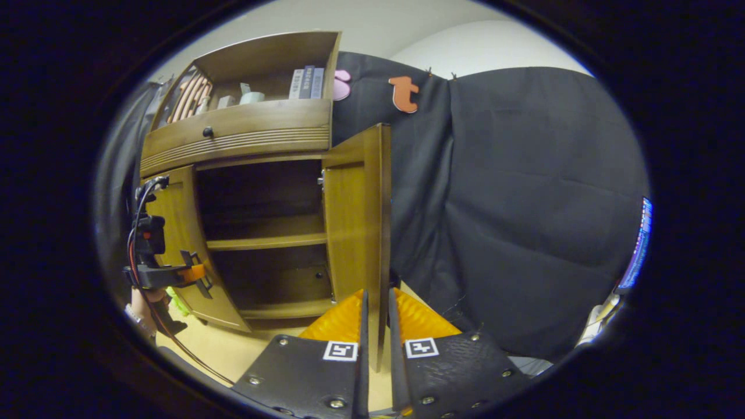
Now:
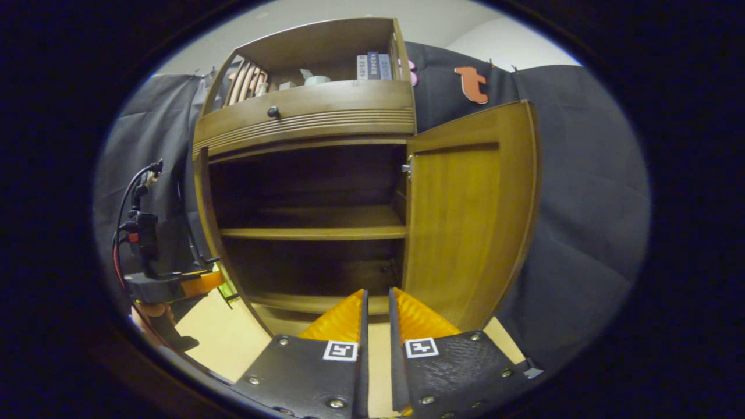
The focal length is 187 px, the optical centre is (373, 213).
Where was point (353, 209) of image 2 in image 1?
[281, 219]
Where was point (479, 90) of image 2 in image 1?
[409, 100]
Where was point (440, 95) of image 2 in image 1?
[370, 105]
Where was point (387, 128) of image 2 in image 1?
[303, 146]
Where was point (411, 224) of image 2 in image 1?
[328, 231]
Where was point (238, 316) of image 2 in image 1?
[197, 329]
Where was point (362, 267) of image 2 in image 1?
[298, 273]
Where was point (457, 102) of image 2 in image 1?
[387, 112]
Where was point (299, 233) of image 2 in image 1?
[234, 244]
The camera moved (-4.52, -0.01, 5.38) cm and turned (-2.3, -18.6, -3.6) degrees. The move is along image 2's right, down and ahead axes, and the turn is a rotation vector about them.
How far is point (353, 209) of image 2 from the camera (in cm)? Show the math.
Match in image 1: (281, 219)
Lens distortion: small
Corrected for the turn = (281, 219) rotated by (2.3, 18.6, 3.6) degrees = (348, 208)
Shift in x = 348 - 353 = -5 px, too small to triangulate
Depth ≈ 63.2 cm
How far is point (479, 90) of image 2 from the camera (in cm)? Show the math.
Match in image 1: (409, 100)
Lens distortion: too large to triangulate
Depth ≈ 67.1 cm
